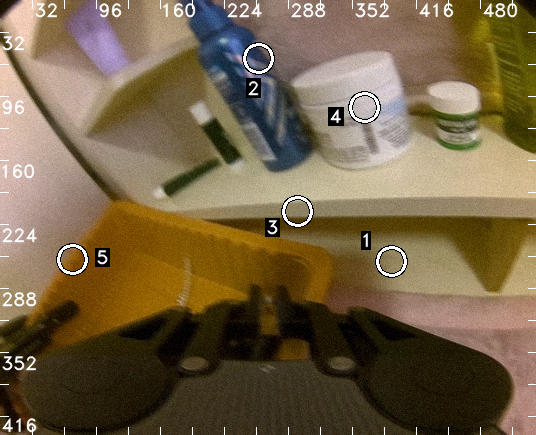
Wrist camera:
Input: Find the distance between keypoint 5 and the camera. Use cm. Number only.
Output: 18.6
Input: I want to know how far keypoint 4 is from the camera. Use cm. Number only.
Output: 8.1
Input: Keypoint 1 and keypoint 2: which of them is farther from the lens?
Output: keypoint 1
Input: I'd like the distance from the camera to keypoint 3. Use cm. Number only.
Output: 12.6
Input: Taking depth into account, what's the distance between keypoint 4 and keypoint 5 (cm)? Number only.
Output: 29.8
